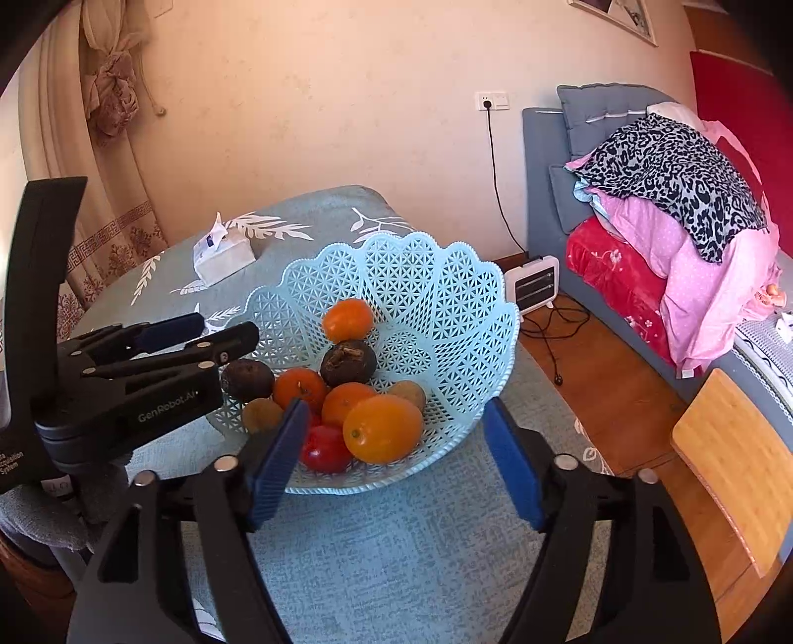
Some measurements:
Find the true width of the large orange at (383, 427). Use a full sentence. Answer: The large orange at (383, 427) is roughly 4.0 centimeters across.
Of the small heater at (533, 283) and the large orange at (383, 427), which is a longer way from the camera? Use a full sentence. Answer: Out of the small heater at (533, 283) and the large orange at (383, 427), the one further from the camera is the small heater.
Which has the lower depth value, the light blue lattice basket at (446, 297) or the tissue box at (223, 255)? Use a full sentence. Answer: In this photo, of the light blue lattice basket at (446, 297) and the tissue box at (223, 255), the one closer to the camera is the light blue lattice basket.
Estimate depth: the dark fruit at (348, 363). Use a full sentence. Answer: The dark fruit at (348, 363) sits 20.6 centimeters from the camera.
